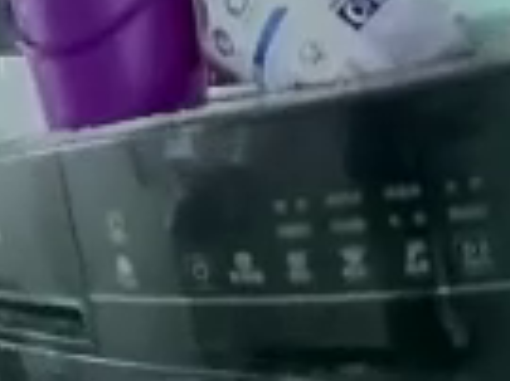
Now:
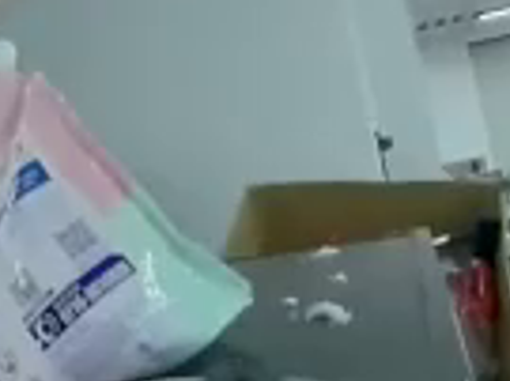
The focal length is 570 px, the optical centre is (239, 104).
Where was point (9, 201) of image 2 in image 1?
out of view
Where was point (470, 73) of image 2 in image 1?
out of view
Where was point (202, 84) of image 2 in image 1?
out of view
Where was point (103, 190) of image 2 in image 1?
out of view
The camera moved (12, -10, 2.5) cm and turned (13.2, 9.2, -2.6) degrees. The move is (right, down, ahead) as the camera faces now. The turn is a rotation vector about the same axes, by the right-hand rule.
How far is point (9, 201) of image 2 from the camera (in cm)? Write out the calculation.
Match in image 1: out of view, so can't triangulate
Depth by eye ≈ 33.6 cm
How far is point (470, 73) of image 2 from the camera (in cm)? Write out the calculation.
Match in image 1: out of view, so can't triangulate
Depth by eye ≈ 492.4 cm
